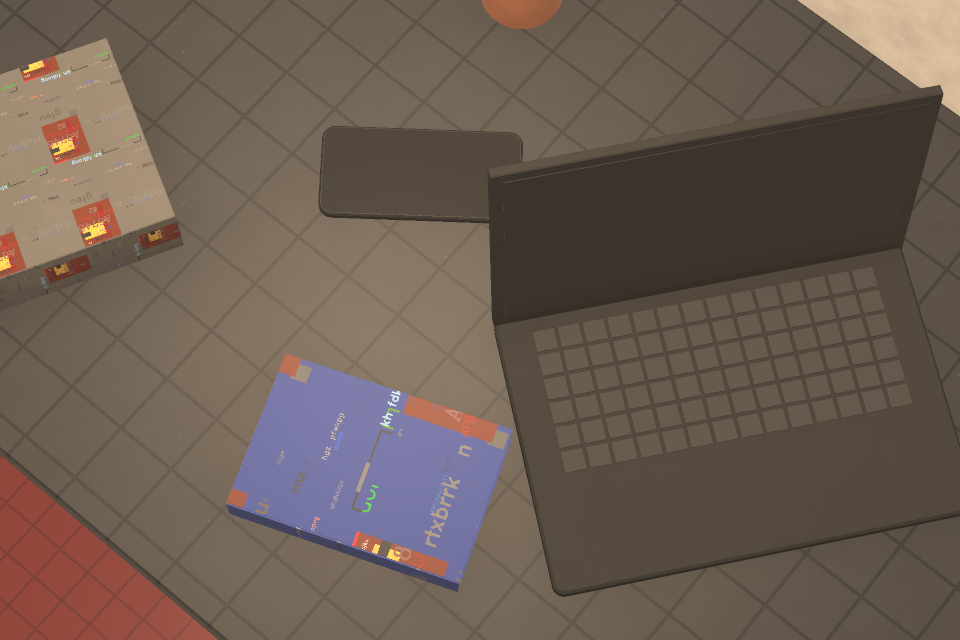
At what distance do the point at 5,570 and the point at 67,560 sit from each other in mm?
71

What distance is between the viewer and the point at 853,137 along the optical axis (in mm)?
1494

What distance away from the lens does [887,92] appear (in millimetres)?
1695

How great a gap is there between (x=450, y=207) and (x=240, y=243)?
162 millimetres

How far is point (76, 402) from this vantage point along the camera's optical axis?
1.59 m

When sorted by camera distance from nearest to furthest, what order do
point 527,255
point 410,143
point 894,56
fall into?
point 527,255
point 410,143
point 894,56

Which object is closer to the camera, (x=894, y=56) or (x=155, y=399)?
(x=155, y=399)

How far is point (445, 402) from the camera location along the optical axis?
1.60 meters

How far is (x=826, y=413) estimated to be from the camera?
1.59m

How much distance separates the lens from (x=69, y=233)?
5.176ft

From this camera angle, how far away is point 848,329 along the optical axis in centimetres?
161.2

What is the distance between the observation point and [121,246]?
1596mm

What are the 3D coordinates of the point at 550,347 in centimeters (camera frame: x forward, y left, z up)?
(160.2, -5.2, -2.0)

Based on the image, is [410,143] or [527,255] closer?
[527,255]

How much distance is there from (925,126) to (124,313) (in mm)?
603

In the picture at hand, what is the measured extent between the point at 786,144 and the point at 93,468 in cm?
55.2

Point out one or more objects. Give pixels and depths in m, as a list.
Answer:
- laptop [721,342]: 1.607 m
- book [370,472]: 1.551 m

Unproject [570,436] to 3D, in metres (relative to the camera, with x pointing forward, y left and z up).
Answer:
(1.579, -0.066, -0.085)
